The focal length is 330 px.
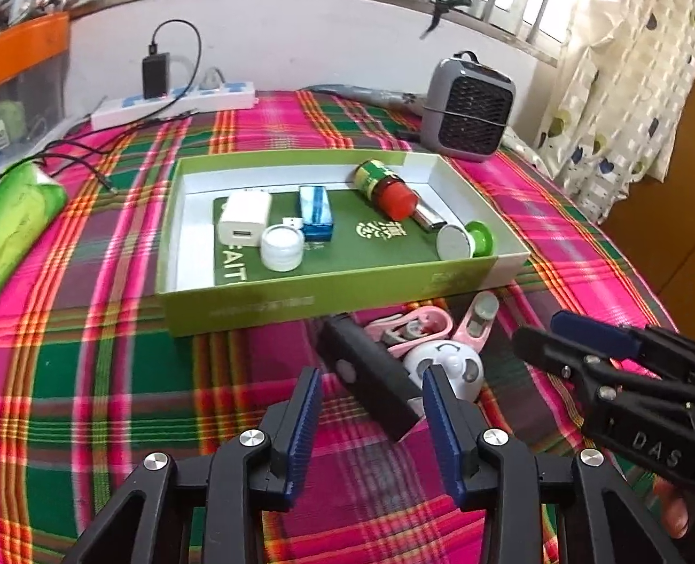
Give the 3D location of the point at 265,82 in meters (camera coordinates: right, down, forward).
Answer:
(-0.152, -0.356, 0.499)

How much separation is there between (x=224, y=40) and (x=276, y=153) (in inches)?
15.10

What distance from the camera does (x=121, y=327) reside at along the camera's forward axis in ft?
0.52

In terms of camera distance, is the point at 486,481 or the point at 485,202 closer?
the point at 486,481

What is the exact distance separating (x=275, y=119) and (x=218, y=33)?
0.783ft

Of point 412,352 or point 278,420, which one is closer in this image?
point 278,420

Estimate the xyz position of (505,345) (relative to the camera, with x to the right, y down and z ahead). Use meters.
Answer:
(0.105, 0.042, 0.198)

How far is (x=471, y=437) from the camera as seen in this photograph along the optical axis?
7.5 centimetres

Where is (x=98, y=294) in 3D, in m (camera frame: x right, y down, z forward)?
(-0.164, 0.007, 0.170)

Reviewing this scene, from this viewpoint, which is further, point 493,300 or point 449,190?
point 449,190

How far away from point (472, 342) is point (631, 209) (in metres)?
1.02

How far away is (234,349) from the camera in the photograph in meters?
0.17

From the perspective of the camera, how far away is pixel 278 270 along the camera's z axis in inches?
8.04

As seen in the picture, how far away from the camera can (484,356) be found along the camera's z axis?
189mm

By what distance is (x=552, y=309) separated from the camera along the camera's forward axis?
9.07 inches

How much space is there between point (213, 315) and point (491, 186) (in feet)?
1.11

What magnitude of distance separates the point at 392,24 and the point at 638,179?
0.83 m

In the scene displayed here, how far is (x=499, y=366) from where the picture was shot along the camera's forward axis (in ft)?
0.61

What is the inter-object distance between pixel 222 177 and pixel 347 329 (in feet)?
0.58

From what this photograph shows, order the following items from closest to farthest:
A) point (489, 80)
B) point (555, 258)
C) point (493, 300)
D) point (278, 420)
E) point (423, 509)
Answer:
point (278, 420) < point (423, 509) < point (493, 300) < point (555, 258) < point (489, 80)

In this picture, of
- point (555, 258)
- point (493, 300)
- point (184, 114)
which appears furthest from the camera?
point (184, 114)

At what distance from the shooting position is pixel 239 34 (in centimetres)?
42.3

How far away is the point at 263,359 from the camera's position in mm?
166
